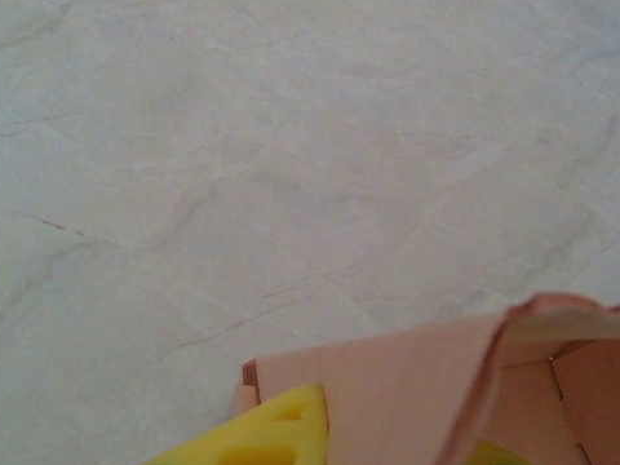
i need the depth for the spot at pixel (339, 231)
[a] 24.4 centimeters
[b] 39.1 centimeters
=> a
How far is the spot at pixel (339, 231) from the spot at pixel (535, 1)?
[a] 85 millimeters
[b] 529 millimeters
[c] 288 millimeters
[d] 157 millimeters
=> c
